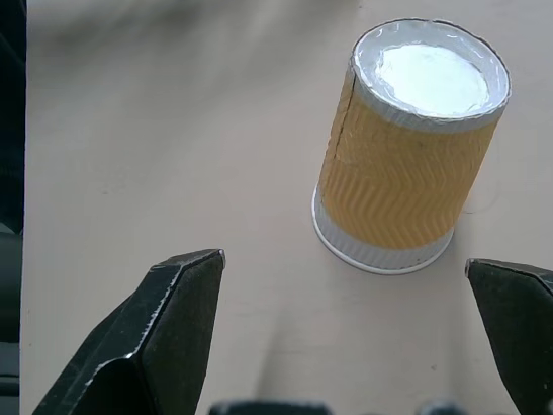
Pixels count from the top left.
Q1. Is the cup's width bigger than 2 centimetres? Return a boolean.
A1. True

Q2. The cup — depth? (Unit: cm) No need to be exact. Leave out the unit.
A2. 14

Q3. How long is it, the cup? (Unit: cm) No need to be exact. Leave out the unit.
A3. 10

